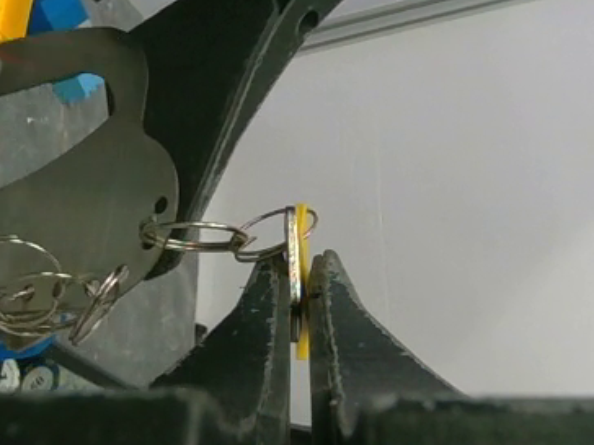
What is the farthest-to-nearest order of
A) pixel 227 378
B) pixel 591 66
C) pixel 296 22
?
pixel 591 66, pixel 296 22, pixel 227 378

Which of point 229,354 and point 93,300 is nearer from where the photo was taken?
point 229,354

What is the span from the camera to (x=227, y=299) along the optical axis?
35.69 inches

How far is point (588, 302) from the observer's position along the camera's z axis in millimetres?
749

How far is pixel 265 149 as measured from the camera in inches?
38.39

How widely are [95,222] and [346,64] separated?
835mm

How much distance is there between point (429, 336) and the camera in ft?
2.614

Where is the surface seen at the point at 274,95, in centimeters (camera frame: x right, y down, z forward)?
(-3.1, -18.3, 100.4)

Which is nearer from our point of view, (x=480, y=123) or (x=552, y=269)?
(x=552, y=269)

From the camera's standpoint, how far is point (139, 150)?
0.622ft

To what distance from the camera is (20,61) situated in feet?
0.694

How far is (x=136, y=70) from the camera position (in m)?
0.199

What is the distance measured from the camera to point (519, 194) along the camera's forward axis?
0.818 m

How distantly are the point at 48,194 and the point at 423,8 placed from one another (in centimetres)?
83.4

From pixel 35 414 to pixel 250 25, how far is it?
162mm

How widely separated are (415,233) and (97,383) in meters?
0.420

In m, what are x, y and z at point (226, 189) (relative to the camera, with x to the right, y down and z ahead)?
(-0.097, -0.047, 0.978)

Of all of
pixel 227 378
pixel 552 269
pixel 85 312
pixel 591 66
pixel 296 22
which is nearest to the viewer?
pixel 227 378

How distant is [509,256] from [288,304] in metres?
0.725

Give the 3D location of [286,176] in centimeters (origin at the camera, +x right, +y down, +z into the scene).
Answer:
(-1.3, -6.3, 94.6)

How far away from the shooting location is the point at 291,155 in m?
0.956

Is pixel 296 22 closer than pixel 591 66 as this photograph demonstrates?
Yes
